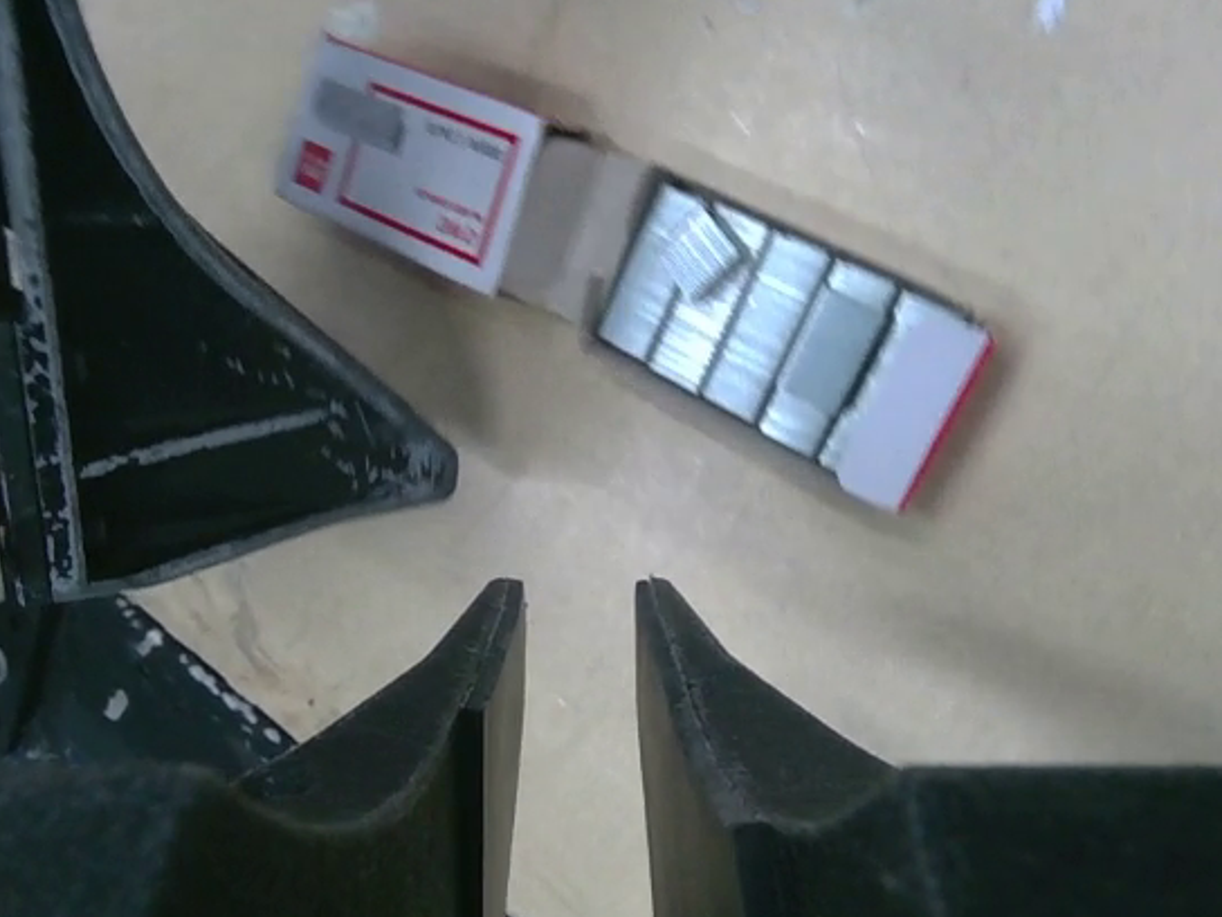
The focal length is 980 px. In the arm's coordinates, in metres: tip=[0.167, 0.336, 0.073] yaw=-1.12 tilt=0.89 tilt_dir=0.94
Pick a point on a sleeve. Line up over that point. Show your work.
Sleeve: at (405, 158)
Spot straight below the gripper: (733, 536)
Offset right in the picture: about -0.066 m
Offset up in the picture: about 0.079 m
Picture right, in the arm's axes = (cos(yaw), sin(yaw)) = (cos(-1.12), sin(-1.12)) = (0.436, -0.900)
Picture up, in the arm's axes = (-sin(yaw), cos(yaw)) = (0.900, 0.436)
Move = offset right * picture right + offset up * picture up = -0.066 * (0.436, -0.900) + 0.079 * (0.900, 0.436) = (0.042, 0.094) m
Target = tip + move = (0.167, 0.336) + (0.042, 0.094) = (0.209, 0.430) m
Length of the move = sqrt(0.042^2 + 0.094^2) = 0.103 m
Lined up before moving (within 0.02 m)? 0.103 >= 0.02, so no
